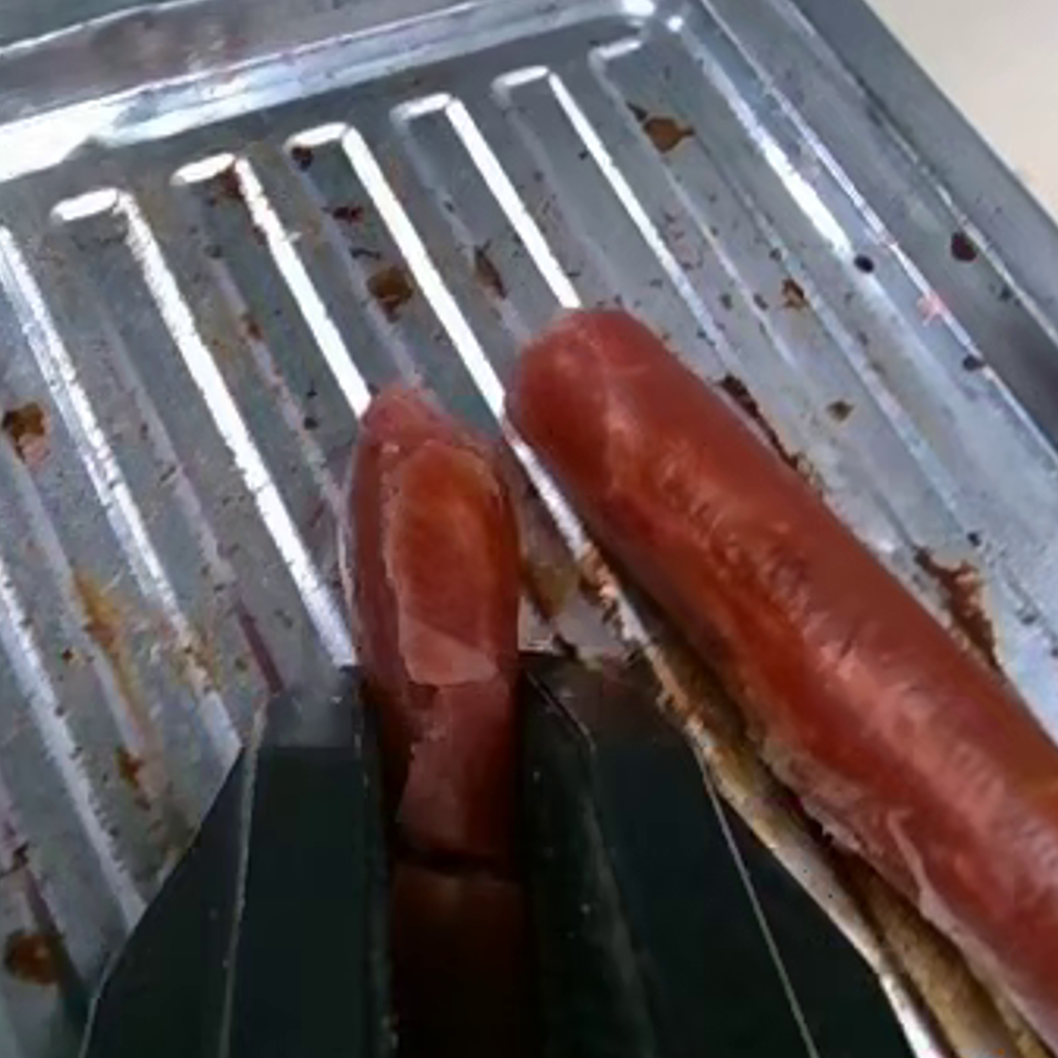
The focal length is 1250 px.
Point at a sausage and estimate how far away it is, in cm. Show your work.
Pixel: (899, 739)
Edge pixels: (879, 868), (1035, 721)
Size in pixels = √((1035 − 879)² + (868 − 721)²) = 214 px
True size ≈ 1.8 cm
Depth = focal length × true size / size in pixels = 1250 × 1.8 / 214 = 10.5 cm
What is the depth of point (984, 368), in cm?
12.7
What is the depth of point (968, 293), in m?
0.128
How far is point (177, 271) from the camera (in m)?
0.119
